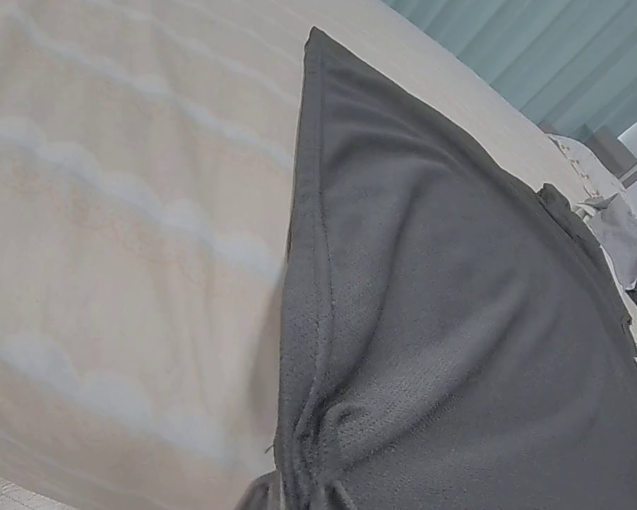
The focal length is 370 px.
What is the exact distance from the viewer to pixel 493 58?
1.504 m

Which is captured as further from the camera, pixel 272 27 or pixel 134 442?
pixel 272 27

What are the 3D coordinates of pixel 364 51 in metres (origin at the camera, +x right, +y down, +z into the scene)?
(0.062, -0.266, 0.451)

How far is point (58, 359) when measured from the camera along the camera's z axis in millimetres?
99

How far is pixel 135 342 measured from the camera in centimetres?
11.2

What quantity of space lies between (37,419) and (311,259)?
0.127 m

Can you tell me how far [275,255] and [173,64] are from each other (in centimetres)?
14.7

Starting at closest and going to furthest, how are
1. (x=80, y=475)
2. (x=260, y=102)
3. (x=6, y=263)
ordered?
(x=6, y=263), (x=80, y=475), (x=260, y=102)

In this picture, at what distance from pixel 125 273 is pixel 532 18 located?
1.896 meters

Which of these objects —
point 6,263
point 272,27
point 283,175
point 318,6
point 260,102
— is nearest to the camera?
point 6,263

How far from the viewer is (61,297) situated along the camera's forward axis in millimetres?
105

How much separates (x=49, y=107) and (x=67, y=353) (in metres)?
0.115

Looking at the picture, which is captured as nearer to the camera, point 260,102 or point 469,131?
point 260,102

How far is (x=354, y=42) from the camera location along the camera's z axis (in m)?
0.459

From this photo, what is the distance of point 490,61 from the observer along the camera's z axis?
1514 mm

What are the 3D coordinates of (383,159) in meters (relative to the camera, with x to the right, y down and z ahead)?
(0.047, -0.069, 0.263)

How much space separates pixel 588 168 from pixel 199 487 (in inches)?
61.90

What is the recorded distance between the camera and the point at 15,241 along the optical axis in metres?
0.103

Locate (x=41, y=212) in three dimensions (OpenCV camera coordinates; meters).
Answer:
(-0.100, -0.018, 0.113)

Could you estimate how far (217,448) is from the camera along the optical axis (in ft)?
0.371

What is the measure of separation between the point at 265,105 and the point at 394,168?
0.100 m

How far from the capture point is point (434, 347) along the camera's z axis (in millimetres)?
183

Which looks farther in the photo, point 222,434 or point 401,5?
point 401,5
